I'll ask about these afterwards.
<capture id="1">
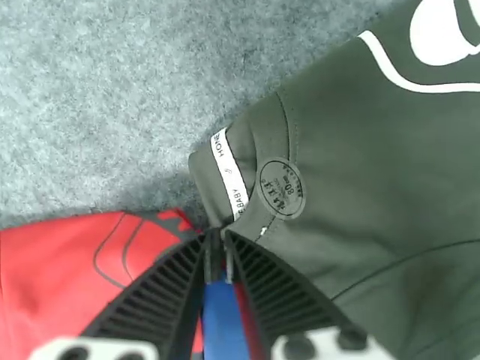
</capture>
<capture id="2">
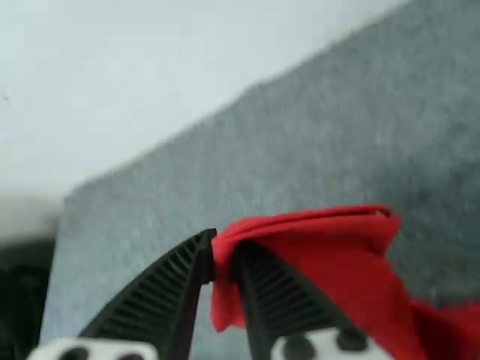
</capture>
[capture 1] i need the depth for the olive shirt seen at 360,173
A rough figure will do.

0.18 m.

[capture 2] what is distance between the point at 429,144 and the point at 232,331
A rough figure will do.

0.24 m.

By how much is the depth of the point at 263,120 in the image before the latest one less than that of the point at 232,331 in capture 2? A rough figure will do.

0.14 m.

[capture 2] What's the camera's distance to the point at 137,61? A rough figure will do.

0.40 m.

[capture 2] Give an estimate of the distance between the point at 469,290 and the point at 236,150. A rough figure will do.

0.27 m.

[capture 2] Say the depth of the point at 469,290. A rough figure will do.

0.23 m.

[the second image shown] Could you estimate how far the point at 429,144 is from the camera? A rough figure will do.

0.30 m.

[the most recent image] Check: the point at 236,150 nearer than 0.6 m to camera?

Yes.

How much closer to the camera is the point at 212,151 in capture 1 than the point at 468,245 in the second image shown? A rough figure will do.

0.06 m.

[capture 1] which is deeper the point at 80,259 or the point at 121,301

The point at 80,259.

